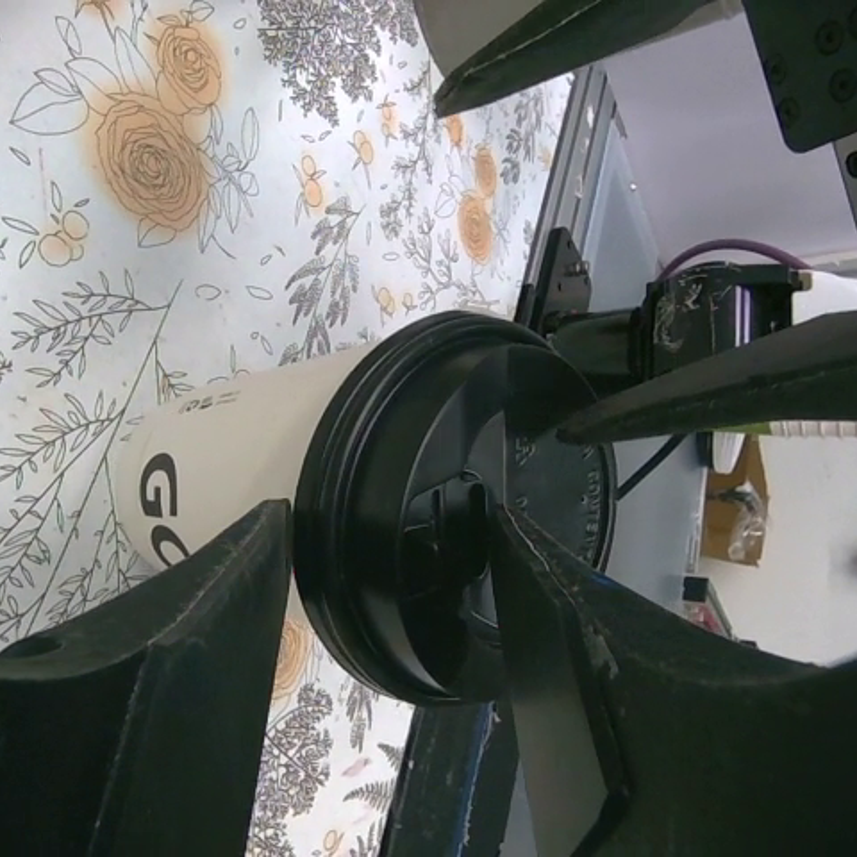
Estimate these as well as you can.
* **lateral move to align with the black lid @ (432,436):** 0.8 cm right
